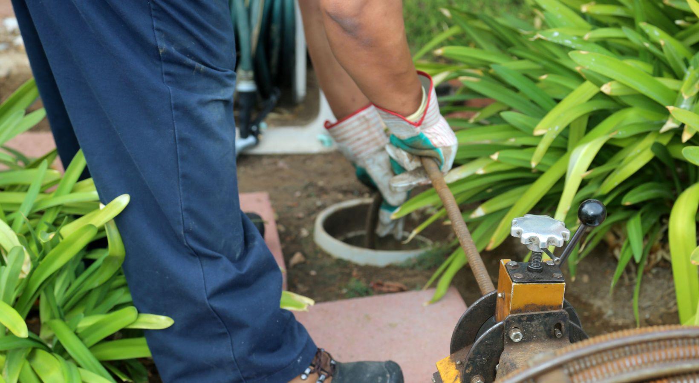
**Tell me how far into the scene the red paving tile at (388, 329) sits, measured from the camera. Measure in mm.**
~1939 millimetres

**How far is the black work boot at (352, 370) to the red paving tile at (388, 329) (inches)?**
~9.4 inches

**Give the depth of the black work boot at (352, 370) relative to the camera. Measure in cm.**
~171.6 centimetres

